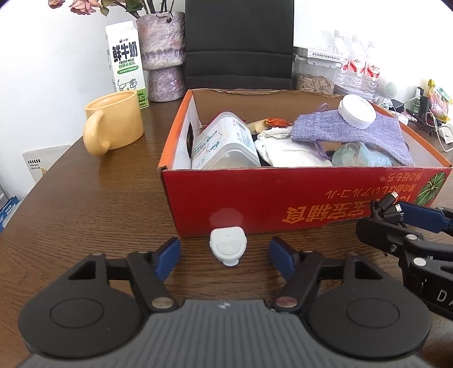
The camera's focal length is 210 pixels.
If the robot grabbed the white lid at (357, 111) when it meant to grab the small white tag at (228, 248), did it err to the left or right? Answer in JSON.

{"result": "right"}

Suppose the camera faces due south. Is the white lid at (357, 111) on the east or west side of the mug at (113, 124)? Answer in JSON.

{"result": "west"}

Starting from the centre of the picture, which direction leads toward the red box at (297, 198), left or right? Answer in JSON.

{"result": "right"}

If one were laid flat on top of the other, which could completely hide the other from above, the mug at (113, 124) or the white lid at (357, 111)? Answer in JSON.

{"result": "the mug"}

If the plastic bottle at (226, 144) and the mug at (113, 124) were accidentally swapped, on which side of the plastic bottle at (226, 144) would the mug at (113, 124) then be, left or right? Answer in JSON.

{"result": "right"}

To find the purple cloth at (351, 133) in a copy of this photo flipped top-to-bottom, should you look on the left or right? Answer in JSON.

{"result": "right"}

